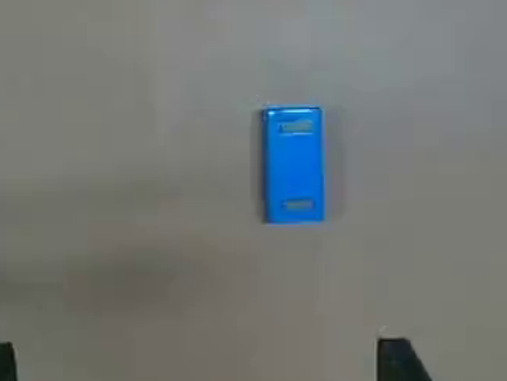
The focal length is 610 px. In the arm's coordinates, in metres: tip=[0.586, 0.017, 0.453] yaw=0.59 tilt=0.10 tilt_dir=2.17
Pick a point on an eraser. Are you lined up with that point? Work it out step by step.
Eraser: at (292, 163)
Going straight down, the gripper lands at: (229, 176)
Error right in the image ≈ 0.059 m
Error up in the image ≈ 0.015 m
Image right, in the arm's axes = (cos(yaw), sin(yaw)) = (cos(0.59), sin(0.59)) = (0.831, 0.556)
Image up, in the arm's axes = (-sin(yaw), cos(yaw)) = (-0.556, 0.831)
Move = error right * image right + error up * image up = 0.059 * (0.831, 0.556) + 0.015 * (-0.556, 0.831) = (0.041, 0.045) m
Goal = tip + move = (0.586, 0.017) + (0.041, 0.045) = (0.627, 0.062) m
Length of the move = sqrt(0.041^2 + 0.045^2) = 0.061 m
Lined up (within 0.02 m)? 0.061 >= 0.02, so no
